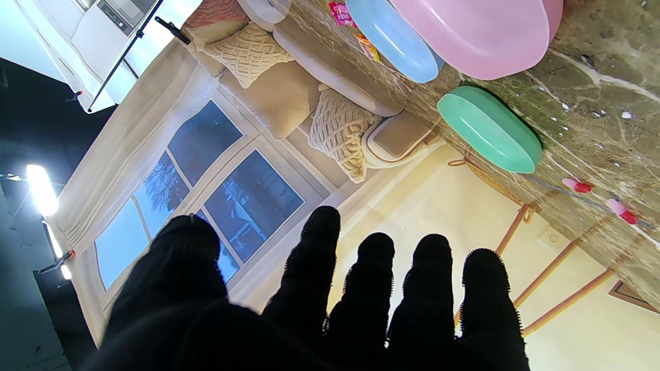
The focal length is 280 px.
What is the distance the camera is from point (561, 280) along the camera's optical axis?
476 mm

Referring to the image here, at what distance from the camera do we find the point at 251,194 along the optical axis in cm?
72.8

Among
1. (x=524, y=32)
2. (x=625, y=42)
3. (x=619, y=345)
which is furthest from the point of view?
(x=619, y=345)

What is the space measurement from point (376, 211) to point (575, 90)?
42.4 centimetres

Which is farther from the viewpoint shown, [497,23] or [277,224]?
[277,224]

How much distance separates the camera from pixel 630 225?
292 millimetres

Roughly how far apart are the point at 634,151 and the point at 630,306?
0.43m

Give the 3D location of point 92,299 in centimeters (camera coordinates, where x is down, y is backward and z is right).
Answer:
(32.0, -81.2, -70.7)

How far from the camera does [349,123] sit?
687 millimetres

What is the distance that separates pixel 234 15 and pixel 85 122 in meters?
2.88

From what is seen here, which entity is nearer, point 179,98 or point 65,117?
point 179,98

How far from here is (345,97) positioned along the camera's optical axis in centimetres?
71.3

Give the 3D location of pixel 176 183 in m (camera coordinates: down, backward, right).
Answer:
(-0.019, -0.825, -0.462)

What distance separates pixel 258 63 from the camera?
832mm

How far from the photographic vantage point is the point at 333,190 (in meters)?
0.66

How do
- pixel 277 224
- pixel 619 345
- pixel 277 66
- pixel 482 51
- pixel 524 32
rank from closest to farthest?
pixel 524 32
pixel 482 51
pixel 619 345
pixel 277 224
pixel 277 66

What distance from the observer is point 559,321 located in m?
0.46

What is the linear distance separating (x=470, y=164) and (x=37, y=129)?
3806mm

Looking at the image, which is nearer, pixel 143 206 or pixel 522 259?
pixel 522 259

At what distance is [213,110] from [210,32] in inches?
9.08

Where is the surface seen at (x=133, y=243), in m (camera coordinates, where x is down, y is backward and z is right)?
(0.159, -0.822, -0.588)

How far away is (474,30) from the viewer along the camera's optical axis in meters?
0.21

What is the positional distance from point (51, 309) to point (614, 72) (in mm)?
3074
